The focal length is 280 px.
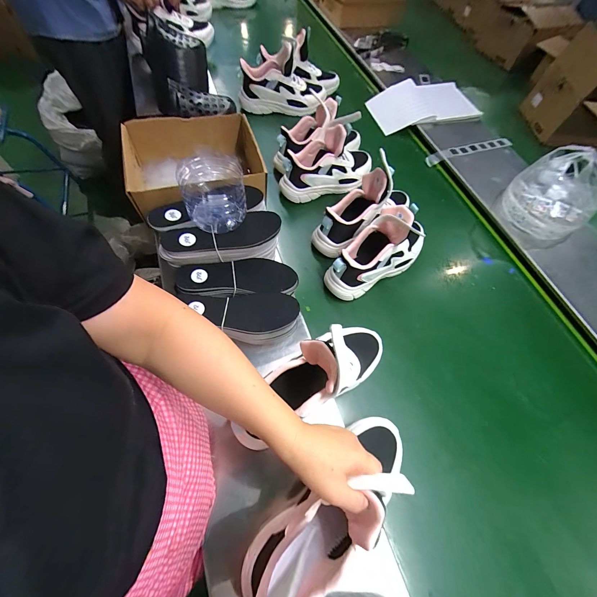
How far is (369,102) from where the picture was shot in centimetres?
99.5

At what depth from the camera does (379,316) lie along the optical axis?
568 millimetres

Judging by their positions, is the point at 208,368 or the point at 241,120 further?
the point at 241,120

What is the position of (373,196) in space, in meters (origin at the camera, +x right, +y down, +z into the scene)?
(0.161, -0.220, 0.595)

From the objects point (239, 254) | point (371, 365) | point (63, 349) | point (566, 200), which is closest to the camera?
point (63, 349)

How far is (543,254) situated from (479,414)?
456 millimetres

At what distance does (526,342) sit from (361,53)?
124.0 centimetres

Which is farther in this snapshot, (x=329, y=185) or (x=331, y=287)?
(x=329, y=185)

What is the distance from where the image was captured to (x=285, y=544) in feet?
0.954

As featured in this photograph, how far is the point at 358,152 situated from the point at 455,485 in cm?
78.1

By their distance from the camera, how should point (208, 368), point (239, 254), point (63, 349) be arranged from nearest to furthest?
point (63, 349), point (208, 368), point (239, 254)

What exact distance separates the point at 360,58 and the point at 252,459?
1456 mm

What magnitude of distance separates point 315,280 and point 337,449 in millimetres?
383

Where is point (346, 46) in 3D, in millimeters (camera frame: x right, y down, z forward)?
(195, -1029, 1125)

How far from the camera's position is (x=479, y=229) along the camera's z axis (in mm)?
738

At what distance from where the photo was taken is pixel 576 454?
1.572 ft

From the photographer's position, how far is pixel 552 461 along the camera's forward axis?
0.472 metres

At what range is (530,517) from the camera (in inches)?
16.78

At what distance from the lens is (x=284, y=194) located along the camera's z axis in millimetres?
685

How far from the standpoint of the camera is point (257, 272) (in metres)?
0.510

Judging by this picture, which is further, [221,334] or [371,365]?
[371,365]

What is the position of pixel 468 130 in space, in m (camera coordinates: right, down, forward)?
(0.601, -0.591, 0.972)

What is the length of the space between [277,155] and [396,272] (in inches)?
16.84
